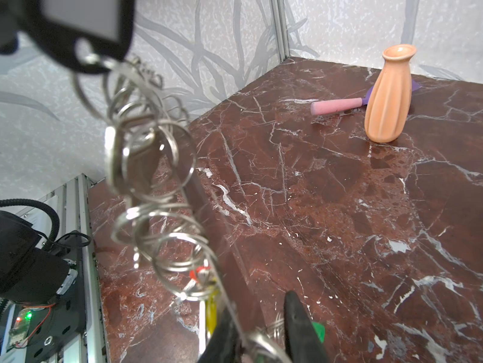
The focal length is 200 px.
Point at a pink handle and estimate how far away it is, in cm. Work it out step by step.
Location: (321, 107)
Edge pixels: (310, 109), (362, 102)
Apparent size = sqrt((362 - 310)^2 + (109 - 102)^2) = 52 px
Physical size: about 10.7 cm
Distance = focal length * physical size / apparent size = 200 * 10.7 / 52 = 41.2 cm
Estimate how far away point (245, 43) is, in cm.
66.0
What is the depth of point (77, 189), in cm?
50.7
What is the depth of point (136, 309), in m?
0.276
